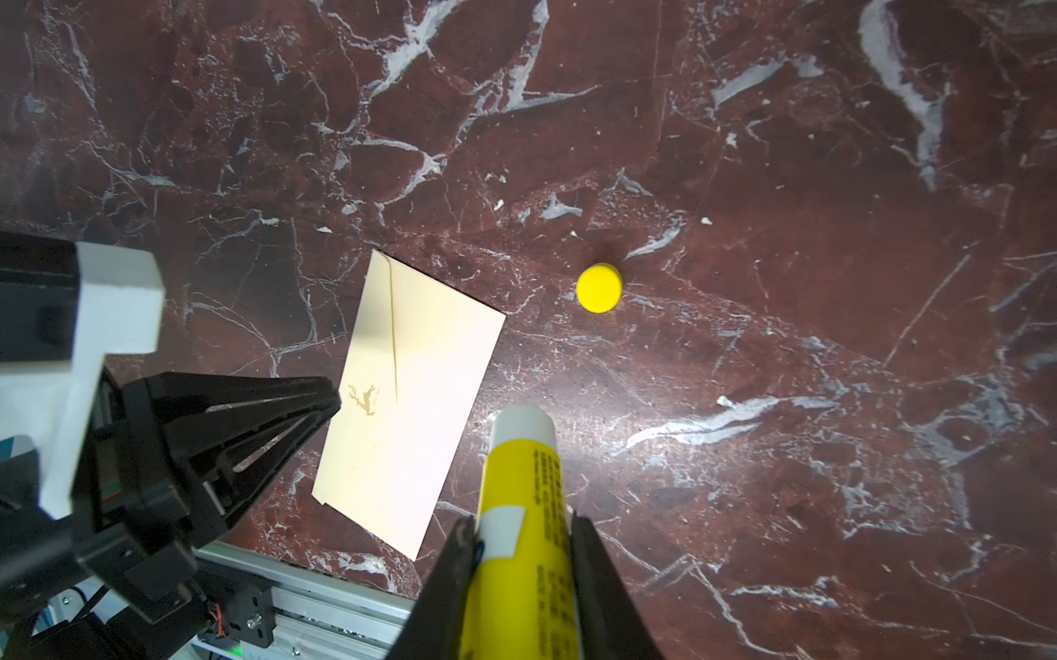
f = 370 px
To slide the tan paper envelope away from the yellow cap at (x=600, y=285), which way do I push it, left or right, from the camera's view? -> left
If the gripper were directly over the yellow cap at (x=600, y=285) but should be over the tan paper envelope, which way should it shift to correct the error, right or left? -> left
